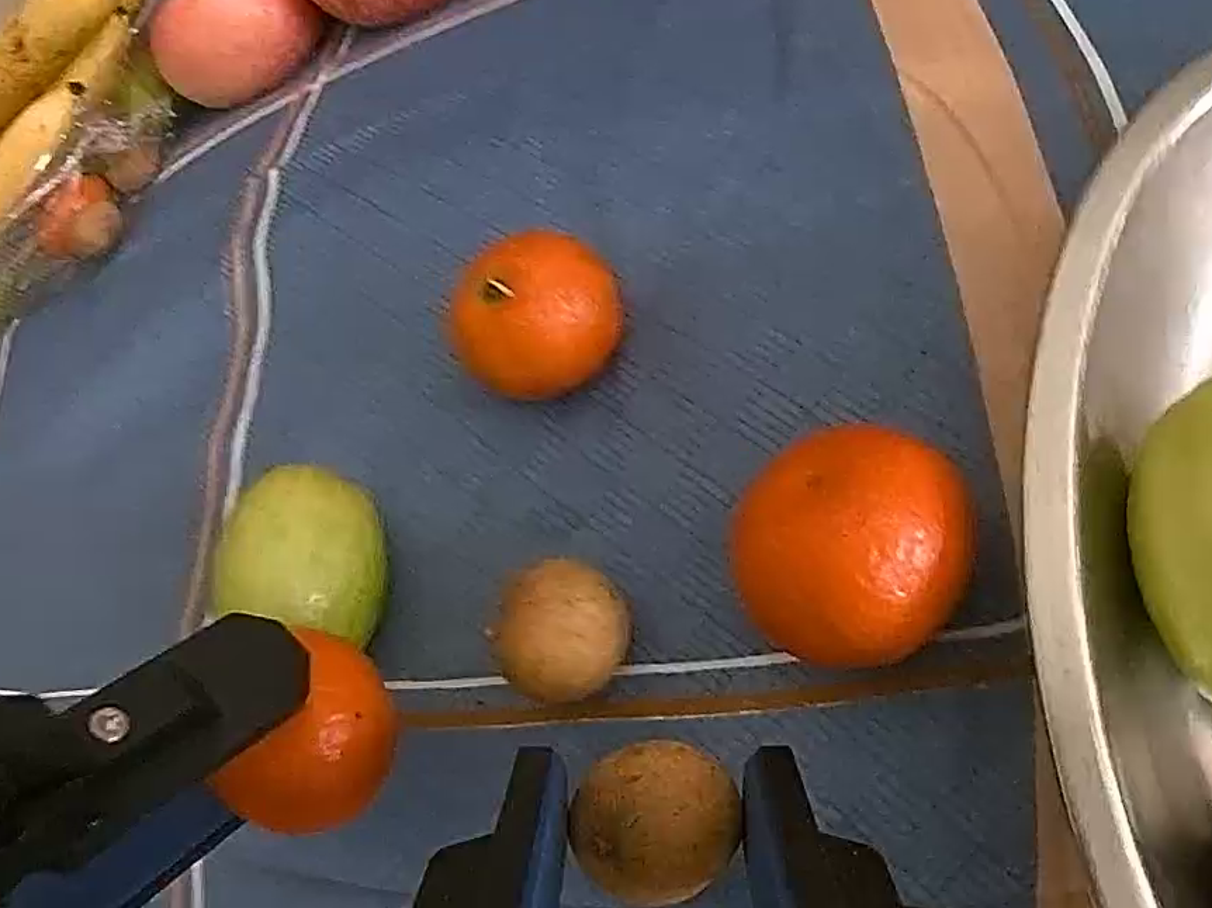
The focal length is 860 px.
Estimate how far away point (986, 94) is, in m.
0.161
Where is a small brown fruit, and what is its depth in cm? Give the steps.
Location: (660, 806)
Edge pixels: (585, 776), (723, 868)
Span in the image = sqrt((723 - 585)**2 + (868 - 776)**2) = 166 px
Real span ~ 2.4 cm
Distance from the camera = focal length * real span / span in the image = 860 * 2.4 / 166 = 12.4 cm
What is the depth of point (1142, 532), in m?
0.113
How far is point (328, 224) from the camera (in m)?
0.238
